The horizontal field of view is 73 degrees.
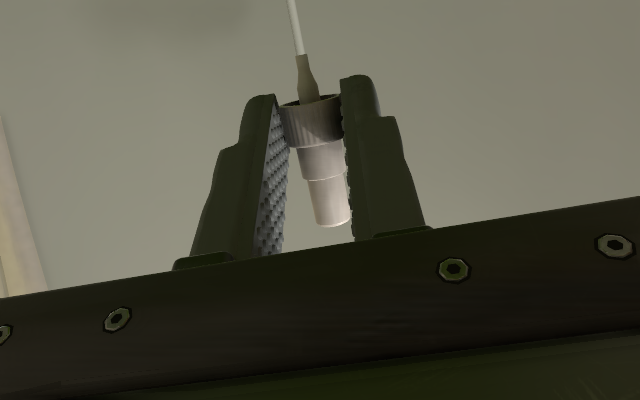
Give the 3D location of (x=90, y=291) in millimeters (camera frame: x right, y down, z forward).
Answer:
(-38, 15, 73)

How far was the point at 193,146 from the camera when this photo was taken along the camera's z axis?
39.2 centimetres

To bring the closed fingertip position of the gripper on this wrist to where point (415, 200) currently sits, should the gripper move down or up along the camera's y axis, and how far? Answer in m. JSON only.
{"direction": "down", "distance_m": 0.031}

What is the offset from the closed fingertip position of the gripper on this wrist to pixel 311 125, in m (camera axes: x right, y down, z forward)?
(0.000, 0.007, -0.013)

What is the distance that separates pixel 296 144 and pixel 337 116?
0.02 m

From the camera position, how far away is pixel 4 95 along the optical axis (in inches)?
15.77

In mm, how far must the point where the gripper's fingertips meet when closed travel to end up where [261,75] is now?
239

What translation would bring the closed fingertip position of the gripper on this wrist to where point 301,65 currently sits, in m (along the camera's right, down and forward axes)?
(-0.004, -0.012, -0.011)

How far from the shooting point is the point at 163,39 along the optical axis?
374 millimetres

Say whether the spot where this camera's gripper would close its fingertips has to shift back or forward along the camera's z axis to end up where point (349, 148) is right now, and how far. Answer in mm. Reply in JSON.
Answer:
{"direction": "back", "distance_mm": 39}

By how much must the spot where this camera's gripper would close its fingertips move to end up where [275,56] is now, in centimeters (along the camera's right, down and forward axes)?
(-3.5, -9.0, 21.7)

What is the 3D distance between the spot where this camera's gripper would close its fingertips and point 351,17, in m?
0.24

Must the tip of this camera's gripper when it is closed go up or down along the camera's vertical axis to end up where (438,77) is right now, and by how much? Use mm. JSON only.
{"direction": "up", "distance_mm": 70}

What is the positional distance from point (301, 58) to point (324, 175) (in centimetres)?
3.8

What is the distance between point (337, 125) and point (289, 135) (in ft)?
0.05

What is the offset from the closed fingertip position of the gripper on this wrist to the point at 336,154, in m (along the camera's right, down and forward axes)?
(0.008, 0.015, -0.005)

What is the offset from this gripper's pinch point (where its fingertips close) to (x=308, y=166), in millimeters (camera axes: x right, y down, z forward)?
(-2, 19, -5)

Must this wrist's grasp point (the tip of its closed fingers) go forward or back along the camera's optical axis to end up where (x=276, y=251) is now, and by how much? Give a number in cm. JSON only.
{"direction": "back", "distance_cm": 4.2}

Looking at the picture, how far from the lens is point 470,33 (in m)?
0.35

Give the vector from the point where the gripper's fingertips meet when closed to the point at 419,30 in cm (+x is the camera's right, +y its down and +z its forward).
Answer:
(8.2, -10.6, 20.1)
